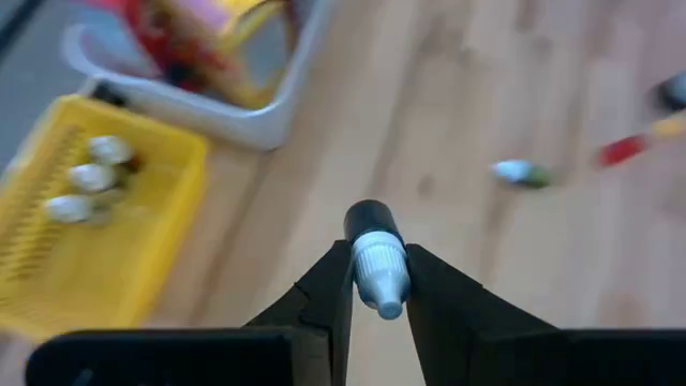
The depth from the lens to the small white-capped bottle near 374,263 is 3.6 inches.
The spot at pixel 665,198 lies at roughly 12.6 inches from the camera.
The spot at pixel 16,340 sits 10.0 inches from the camera.
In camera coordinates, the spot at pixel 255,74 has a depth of 8.8 inches.
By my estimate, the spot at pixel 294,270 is 11.0 inches from the camera.
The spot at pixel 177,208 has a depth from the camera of 9.4 inches.
